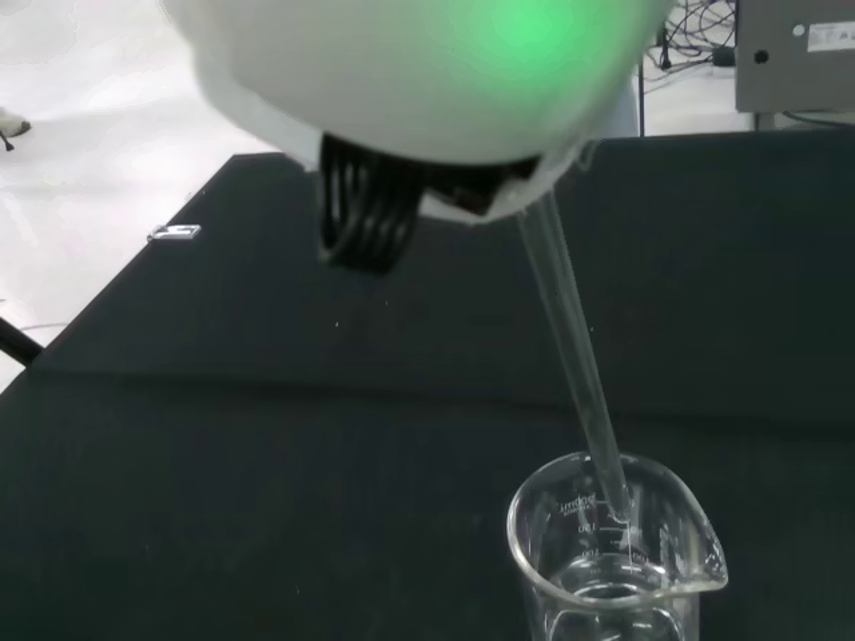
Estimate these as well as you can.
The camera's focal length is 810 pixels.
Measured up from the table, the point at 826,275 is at 0.0 cm.
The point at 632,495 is 7.6 cm above the table.
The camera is 33.5 cm above the table.
